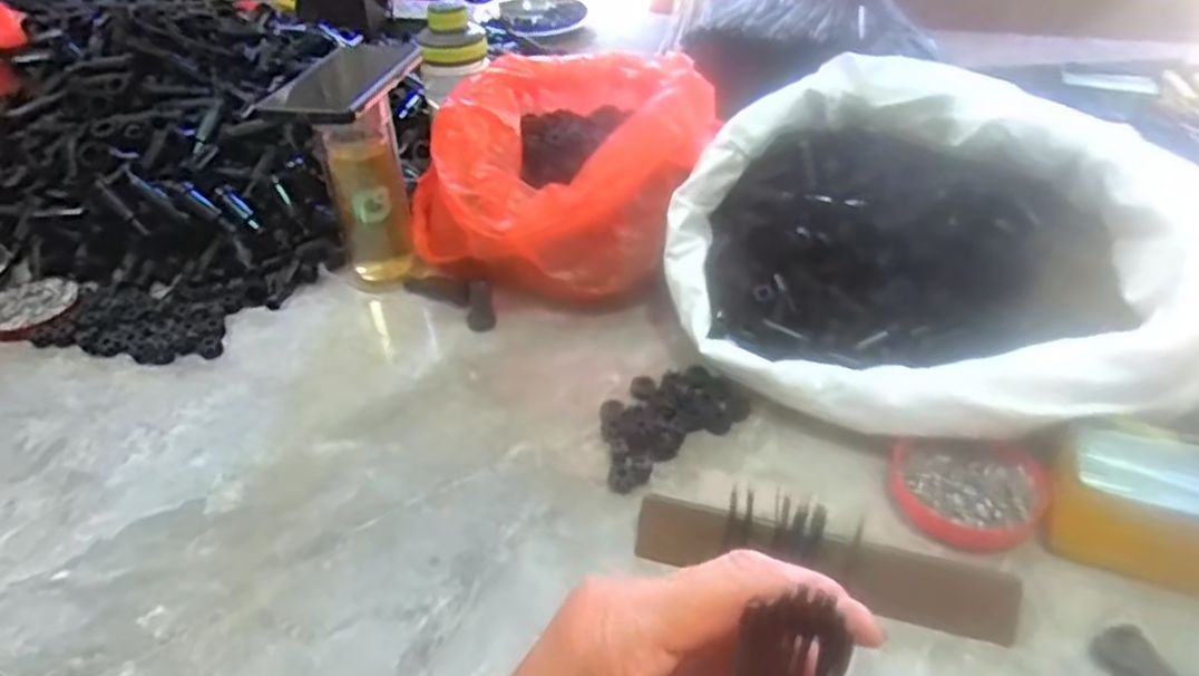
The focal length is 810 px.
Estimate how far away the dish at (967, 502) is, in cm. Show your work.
Edge pixels: (888, 493), (1048, 493)
Actual size ≈ 10.2 cm
Size in the image = 1048 − 888 = 160 px
Depth = focal length × actual size ÷ size in the image = 810 × 10.2 ÷ 160 = 51.6 cm
